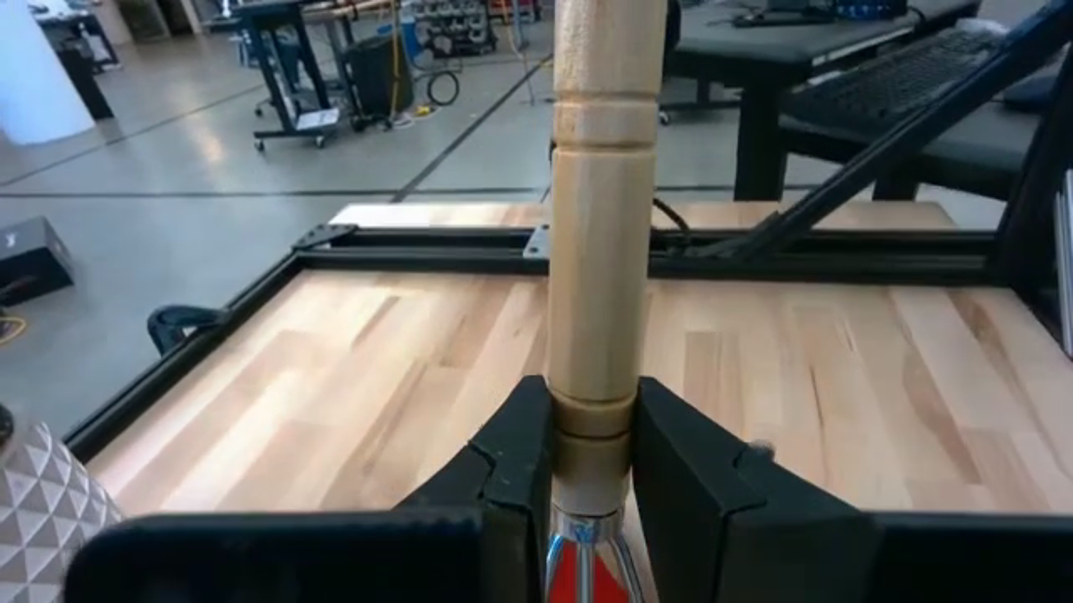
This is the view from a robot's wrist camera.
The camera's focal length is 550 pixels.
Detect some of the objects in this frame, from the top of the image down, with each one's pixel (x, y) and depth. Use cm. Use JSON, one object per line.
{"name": "black trash bin", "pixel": [369, 62], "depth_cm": 470.4}
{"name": "black desk", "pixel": [765, 64], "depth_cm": 72.9}
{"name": "black box", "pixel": [76, 66], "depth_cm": 499.4}
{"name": "black keyboard", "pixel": [870, 97], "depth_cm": 63.8}
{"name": "black desk", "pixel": [983, 154], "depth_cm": 56.9}
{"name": "black box", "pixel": [34, 260], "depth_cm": 269.4}
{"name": "white textured container", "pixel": [51, 505], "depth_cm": 27.0}

